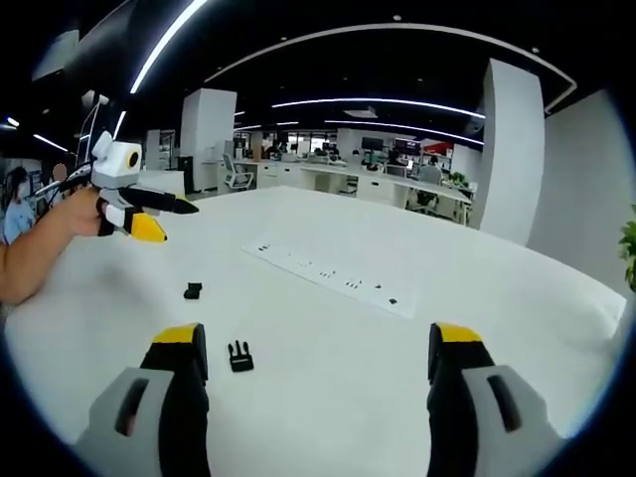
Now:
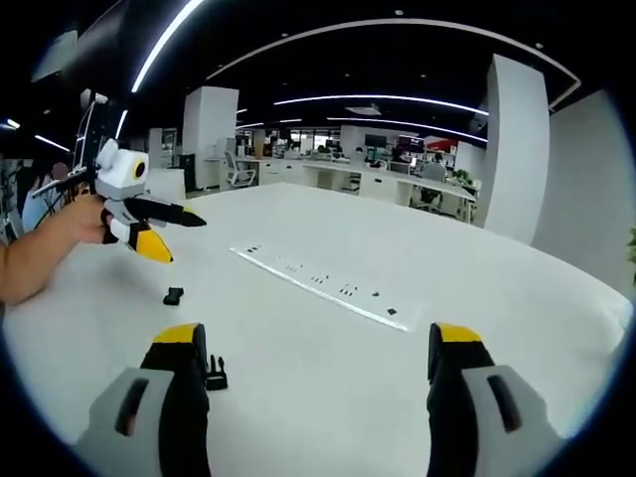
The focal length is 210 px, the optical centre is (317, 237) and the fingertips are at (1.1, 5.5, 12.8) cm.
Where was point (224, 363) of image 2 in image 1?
[248, 347]
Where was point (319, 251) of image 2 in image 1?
[324, 250]
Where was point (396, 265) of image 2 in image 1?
[395, 262]
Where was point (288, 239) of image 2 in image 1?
[294, 239]
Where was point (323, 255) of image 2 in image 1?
[328, 253]
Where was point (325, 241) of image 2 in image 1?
[329, 241]
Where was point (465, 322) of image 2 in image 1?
[464, 321]
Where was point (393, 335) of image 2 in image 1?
[394, 322]
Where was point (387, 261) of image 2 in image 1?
[386, 259]
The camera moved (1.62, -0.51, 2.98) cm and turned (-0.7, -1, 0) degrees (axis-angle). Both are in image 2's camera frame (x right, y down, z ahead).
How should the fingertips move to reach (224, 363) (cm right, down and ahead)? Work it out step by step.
Match in image 1: (248, 347)
Lens distortion: too large to triangulate
Depth ~ 13.9 cm
Right of the camera ~ -7.7 cm
Down from the camera ~ 10.5 cm
Offset = (right, down, depth) - fingertips = (-7.7, 10.5, 13.9) - (1.1, 5.5, 12.8) = (-8.8, 5.0, 1.1) cm
Between the fingers? no
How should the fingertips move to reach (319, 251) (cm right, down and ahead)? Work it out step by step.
Match in image 1: (324, 250)
Lens distortion: small
Corrected for the turn = (324, 250) rotated by (0.7, 1, 0) degrees = (328, 247)
Parallax in x = 328 - 319 = 9 px, too small to triangulate
Depth ~ 34.2 cm
Right of the camera = (x - centre x) * depth / focal length = (319 - 317) * 34.2 / 210 = 0.3 cm
Down from the camera = (y - centre y) * depth / focal length = (251 - 237) * 34.2 / 210 = 2.3 cm
Offset = (right, down, depth) - fingertips = (0.3, 2.3, 34.2) - (1.1, 5.5, 12.8) = (-0.8, -3.2, 21.4) cm
Between the fingers? no
